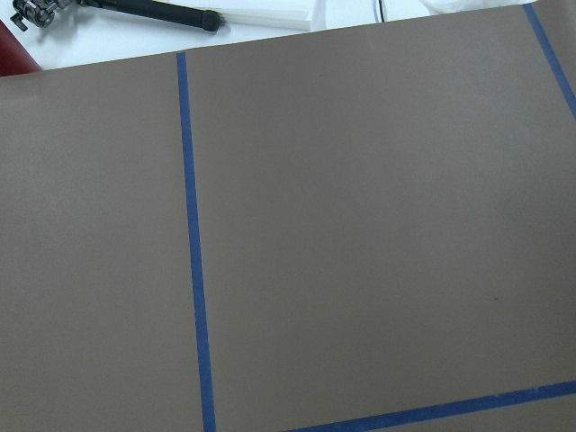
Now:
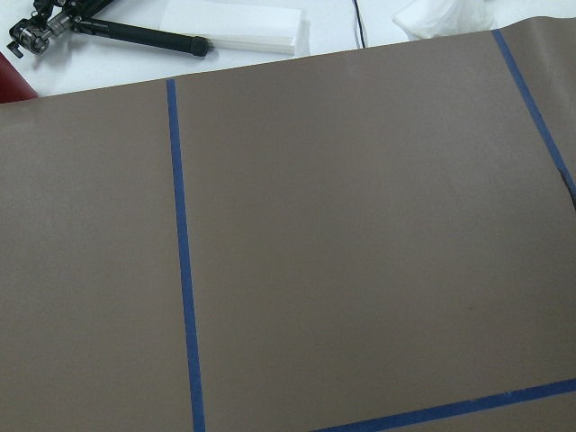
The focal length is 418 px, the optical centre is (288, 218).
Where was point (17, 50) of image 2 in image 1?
[21, 23]
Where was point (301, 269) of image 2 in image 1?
[317, 254]
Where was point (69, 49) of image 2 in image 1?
[75, 22]
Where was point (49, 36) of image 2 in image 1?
[55, 8]
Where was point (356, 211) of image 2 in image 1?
[376, 195]
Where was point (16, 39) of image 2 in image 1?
[20, 10]
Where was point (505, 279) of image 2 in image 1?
[534, 268]
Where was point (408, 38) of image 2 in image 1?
[429, 13]
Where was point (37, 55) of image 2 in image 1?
[42, 28]
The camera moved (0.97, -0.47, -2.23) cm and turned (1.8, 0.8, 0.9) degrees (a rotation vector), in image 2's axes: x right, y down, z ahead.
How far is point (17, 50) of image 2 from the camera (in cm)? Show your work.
In image 1: (21, 23)
Lens distortion: small
Corrected for the turn = (21, 23) rotated by (-1.8, -0.8, -0.9) degrees = (14, 41)
Shift in y = 41 − 50 = -9 px, too small to triangulate
Depth ≈ 60.1 cm
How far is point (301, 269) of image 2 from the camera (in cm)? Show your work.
In image 1: (317, 254)
Lens distortion: small
Corrected for the turn = (317, 254) rotated by (-1.8, -0.8, -0.9) degrees = (312, 267)
Shift in x = 312 − 301 = 11 px
Pixels from centre = 312 − 288 = 24 px
Depth = (focal length × move right − pixels from centre × move ahead) / shift = (418 × 0.97 − 24 × (-2.23)) / 11 = (405.46 − (-53.52)) / 11 = 458.98 / 11 = 41.7 cm
